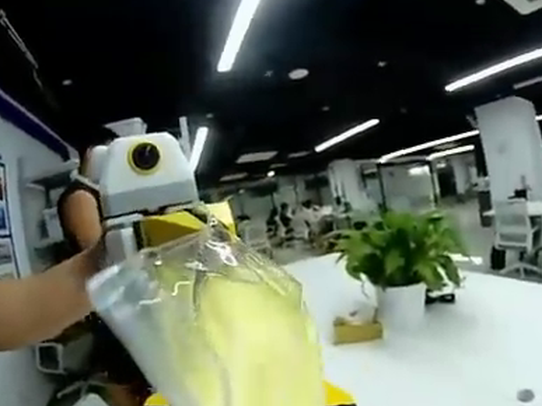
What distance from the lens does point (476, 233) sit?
4.273 meters

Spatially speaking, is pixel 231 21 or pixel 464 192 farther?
pixel 464 192

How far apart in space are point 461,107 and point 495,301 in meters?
5.201

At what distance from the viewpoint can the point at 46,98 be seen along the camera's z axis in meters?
2.370

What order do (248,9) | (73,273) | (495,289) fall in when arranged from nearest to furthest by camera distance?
1. (73,273)
2. (495,289)
3. (248,9)

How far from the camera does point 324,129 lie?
5.260 m

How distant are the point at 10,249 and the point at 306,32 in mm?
3311

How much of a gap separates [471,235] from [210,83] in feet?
15.304

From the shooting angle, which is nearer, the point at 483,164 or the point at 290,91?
the point at 290,91

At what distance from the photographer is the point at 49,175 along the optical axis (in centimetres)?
200.1

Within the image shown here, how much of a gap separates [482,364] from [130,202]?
26.13 inches

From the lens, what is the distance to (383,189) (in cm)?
529.8

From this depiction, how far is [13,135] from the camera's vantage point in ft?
5.898

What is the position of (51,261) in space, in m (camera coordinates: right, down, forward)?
(-2.003, 0.458, 2.123)

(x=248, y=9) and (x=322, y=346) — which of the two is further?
(x=248, y=9)

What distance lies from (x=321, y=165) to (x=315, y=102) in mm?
1598

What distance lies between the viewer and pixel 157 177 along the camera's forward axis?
0.682 feet

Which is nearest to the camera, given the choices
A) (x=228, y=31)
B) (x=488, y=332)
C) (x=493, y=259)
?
(x=488, y=332)

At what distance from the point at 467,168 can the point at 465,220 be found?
0.934m

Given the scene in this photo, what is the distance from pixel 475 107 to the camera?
4.274 metres

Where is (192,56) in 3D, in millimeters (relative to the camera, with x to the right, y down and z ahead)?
(-764, -1538, 2719)

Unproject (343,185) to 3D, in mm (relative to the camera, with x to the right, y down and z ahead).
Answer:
(1382, -355, 5528)

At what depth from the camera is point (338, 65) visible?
334.5 centimetres
